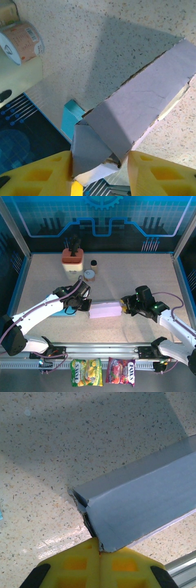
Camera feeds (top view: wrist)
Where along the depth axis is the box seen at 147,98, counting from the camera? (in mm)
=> I'd say 105 millimeters.
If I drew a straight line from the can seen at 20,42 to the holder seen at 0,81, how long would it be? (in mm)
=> 103 millimeters or so.
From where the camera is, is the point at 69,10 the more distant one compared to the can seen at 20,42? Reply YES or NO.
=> NO
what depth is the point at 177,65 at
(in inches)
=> Somewhere near 5.0 inches.
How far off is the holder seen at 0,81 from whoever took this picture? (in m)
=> Looks like 0.351 meters.
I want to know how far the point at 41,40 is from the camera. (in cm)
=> Estimated at 34.4 centimeters.
